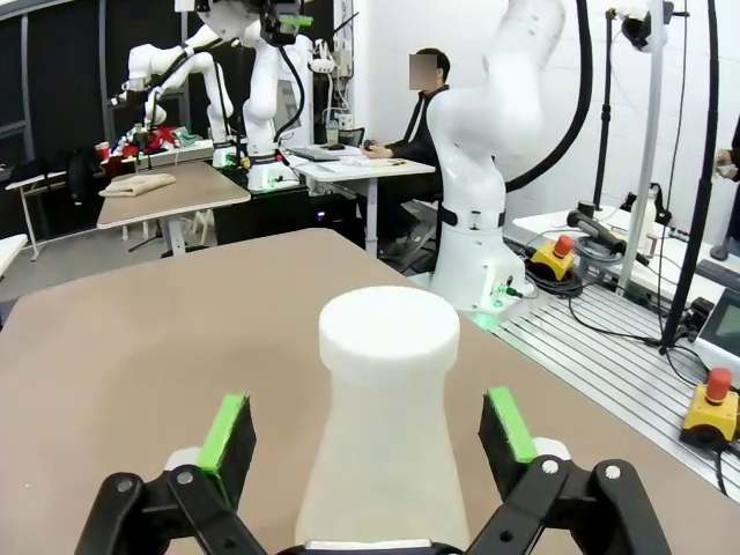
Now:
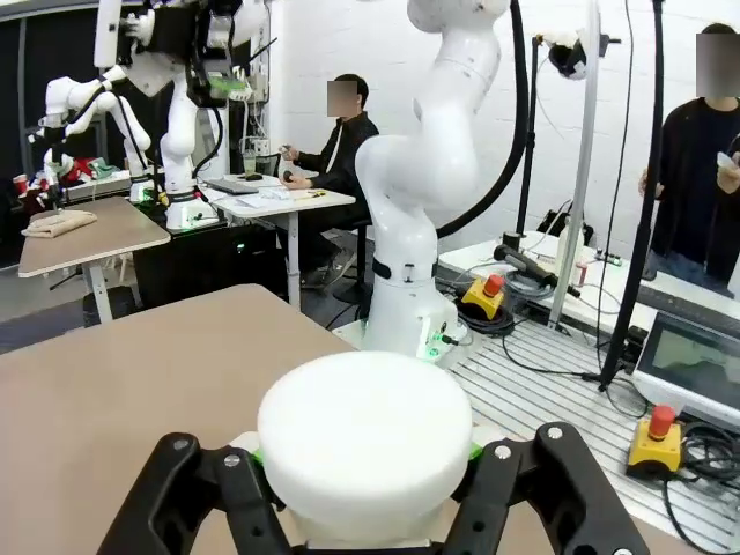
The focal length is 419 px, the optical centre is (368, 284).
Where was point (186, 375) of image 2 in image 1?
[250, 296]
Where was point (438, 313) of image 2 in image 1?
[504, 265]
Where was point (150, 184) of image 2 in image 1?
[233, 150]
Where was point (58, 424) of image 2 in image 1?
[119, 333]
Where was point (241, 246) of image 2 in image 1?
[321, 214]
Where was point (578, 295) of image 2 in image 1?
[647, 263]
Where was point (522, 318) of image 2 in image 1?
[590, 282]
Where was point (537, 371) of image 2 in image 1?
[600, 332]
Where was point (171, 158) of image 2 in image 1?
[253, 122]
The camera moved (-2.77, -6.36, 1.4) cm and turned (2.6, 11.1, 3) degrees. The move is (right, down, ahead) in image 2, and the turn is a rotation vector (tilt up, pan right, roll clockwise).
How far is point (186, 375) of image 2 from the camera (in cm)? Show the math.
Same point in image 1: (250, 296)
Lens distortion: too large to triangulate
Depth by eye ≈ 48.3 cm
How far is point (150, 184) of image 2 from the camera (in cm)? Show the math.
Same point in image 1: (233, 150)
Lens distortion: too large to triangulate
Depth by eye ≈ 206.9 cm
